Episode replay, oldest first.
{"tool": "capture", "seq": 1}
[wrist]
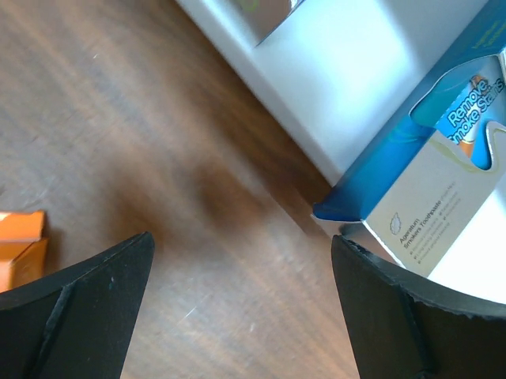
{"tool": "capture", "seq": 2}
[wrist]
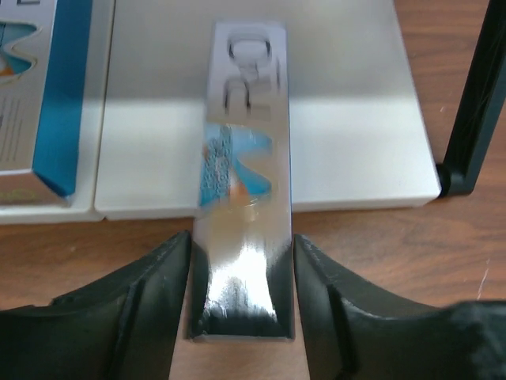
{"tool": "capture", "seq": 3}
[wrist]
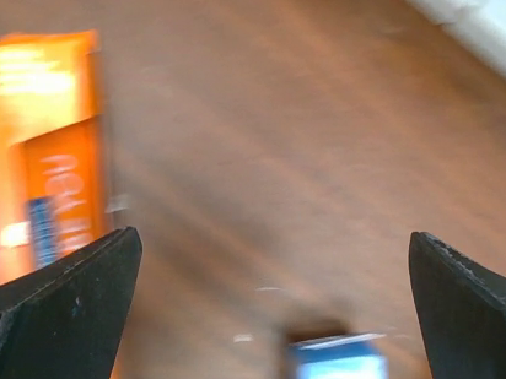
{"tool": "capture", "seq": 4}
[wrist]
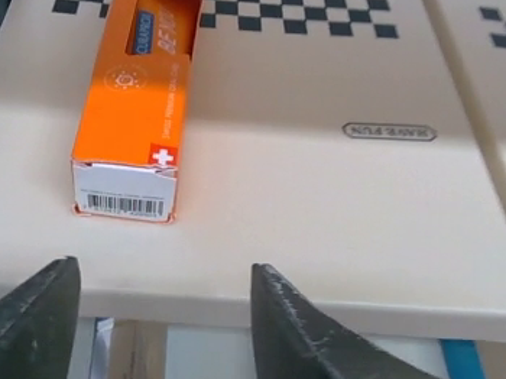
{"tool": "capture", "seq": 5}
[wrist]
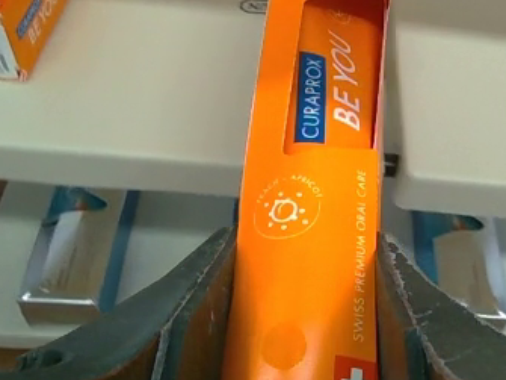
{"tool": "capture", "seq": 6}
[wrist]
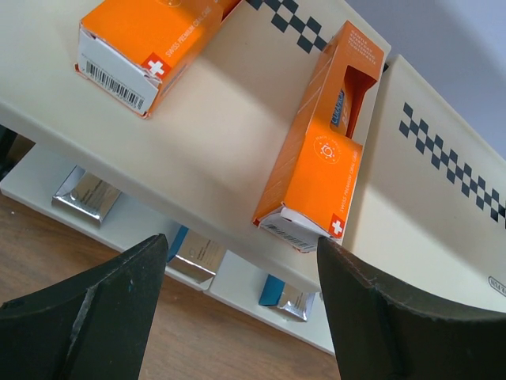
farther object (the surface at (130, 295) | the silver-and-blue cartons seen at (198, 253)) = the silver-and-blue cartons seen at (198, 253)
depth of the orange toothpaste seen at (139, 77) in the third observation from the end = 21.1 centimetres
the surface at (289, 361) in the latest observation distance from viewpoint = 40.5 centimetres
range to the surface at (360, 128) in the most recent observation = 23.7 centimetres
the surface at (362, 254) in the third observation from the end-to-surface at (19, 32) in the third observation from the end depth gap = 5.0 centimetres
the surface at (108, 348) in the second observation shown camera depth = 6.7 centimetres
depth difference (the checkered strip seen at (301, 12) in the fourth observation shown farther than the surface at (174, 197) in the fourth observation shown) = 11.1 centimetres
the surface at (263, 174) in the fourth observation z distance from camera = 23.5 centimetres
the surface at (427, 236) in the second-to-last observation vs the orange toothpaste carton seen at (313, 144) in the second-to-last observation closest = the orange toothpaste carton seen at (313, 144) in the second-to-last observation
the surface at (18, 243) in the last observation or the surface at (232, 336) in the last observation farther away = the surface at (232, 336) in the last observation
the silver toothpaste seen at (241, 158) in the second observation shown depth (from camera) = 15.1 centimetres
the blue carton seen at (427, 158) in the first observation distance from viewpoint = 13.4 centimetres
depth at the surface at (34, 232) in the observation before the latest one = 42.5 centimetres
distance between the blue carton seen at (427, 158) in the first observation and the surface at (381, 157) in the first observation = 2.0 centimetres
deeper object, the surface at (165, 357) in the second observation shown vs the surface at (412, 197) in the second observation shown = the surface at (412, 197) in the second observation shown
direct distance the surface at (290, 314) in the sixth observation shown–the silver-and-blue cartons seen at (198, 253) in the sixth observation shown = 13.0 centimetres
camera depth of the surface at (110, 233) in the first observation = 15.8 centimetres
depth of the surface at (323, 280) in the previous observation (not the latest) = 12.8 centimetres
